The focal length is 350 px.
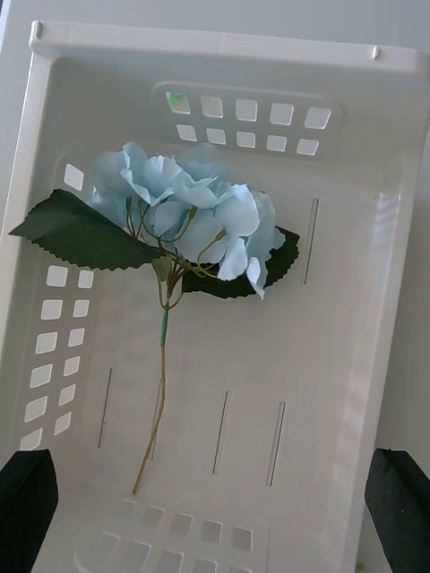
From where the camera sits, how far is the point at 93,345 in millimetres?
320

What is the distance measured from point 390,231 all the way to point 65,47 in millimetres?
261

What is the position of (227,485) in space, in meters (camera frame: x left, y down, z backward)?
(-0.013, 0.175, -0.306)

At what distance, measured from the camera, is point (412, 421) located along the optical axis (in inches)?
11.76

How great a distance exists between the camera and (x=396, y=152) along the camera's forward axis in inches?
10.59

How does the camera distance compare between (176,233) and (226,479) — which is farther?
(226,479)

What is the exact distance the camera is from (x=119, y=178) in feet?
0.768

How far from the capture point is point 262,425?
0.304m

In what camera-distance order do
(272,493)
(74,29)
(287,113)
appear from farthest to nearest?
(272,493) → (287,113) → (74,29)

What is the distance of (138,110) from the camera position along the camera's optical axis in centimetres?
27.1

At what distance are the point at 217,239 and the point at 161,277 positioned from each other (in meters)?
0.064

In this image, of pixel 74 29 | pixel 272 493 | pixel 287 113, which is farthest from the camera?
pixel 272 493

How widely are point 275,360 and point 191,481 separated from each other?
5.17 inches

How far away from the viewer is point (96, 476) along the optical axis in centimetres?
31.3

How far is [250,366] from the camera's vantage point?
12.07 inches

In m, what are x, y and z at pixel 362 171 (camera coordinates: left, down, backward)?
(-0.128, -0.099, -0.300)

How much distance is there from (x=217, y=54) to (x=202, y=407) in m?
0.267

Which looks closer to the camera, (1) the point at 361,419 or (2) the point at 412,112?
(2) the point at 412,112

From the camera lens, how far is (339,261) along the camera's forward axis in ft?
0.987

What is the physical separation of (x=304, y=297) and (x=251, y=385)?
0.089 m

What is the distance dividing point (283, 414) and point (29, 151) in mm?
278

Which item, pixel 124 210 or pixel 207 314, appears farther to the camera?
pixel 207 314

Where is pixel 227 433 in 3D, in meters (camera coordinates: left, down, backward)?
(-0.013, 0.129, -0.307)
